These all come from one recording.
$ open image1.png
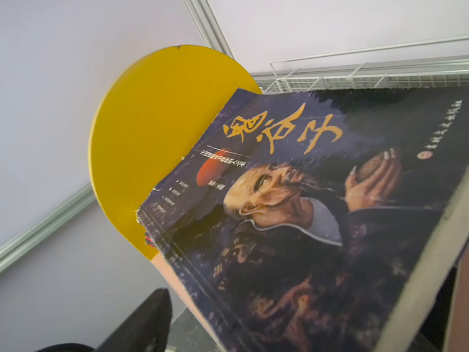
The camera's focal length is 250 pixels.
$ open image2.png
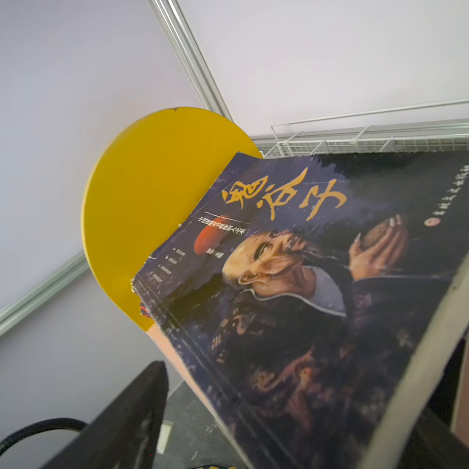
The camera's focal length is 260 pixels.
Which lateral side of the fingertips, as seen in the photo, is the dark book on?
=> right
